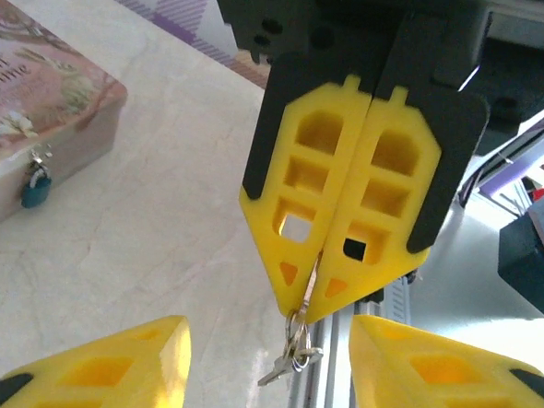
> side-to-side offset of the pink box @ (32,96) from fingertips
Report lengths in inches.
About 8.2 in left, I think.
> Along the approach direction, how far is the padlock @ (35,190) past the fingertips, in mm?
222 mm.
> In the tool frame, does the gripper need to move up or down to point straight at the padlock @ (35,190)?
Move the gripper down.
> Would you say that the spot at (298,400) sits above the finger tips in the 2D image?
No.
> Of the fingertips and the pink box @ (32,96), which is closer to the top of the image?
The pink box @ (32,96) is closer to the top edge than the fingertips.
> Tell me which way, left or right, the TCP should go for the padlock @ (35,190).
From what I can see, left.
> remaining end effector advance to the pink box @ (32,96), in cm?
Roughly 26.0 cm ahead of the tips.
